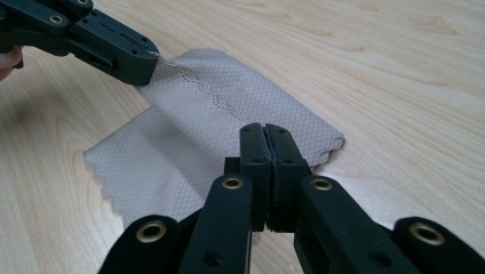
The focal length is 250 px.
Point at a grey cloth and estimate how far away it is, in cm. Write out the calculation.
Position in the image: (157, 162)
Endpoints: (94, 170), (285, 94)
Span in the image = √((285 − 94)² + (170 − 94)²) = 206 px
Actual span ≈ 14.1 cm
Depth = focal length × actual span / span in the image = 250 × 14.1 / 206 = 17.1 cm
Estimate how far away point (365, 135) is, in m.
0.163
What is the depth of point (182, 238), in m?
0.059
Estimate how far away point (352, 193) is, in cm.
14.2
